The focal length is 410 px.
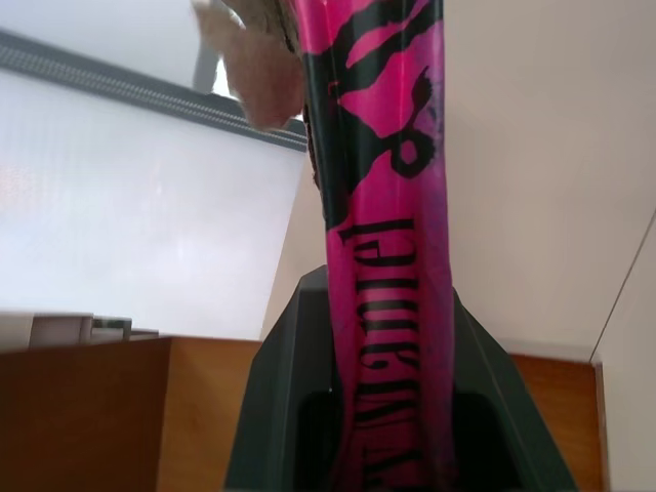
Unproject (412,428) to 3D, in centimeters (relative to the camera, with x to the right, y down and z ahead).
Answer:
(1.2, 2.7, 5.9)

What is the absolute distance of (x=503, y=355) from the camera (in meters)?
0.07

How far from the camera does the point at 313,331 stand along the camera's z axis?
6.8 centimetres

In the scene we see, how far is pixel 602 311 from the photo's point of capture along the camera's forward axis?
22.5cm

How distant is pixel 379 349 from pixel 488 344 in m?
0.02

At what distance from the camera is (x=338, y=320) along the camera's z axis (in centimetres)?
5.9

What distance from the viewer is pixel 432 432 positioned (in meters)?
0.06

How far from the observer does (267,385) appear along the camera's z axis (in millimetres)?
60

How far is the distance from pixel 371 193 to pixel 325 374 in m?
0.03

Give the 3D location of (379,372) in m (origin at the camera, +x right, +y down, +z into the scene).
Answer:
(0.008, 0.018, 0.059)

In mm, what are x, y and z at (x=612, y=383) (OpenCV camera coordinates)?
(160, 77, 224)

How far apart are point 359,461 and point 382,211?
0.122ft

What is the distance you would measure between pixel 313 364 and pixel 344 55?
0.04 m

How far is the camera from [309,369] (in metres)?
0.06

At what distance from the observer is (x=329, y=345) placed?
64mm

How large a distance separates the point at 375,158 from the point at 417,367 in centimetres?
3.1

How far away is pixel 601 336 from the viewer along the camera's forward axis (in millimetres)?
231
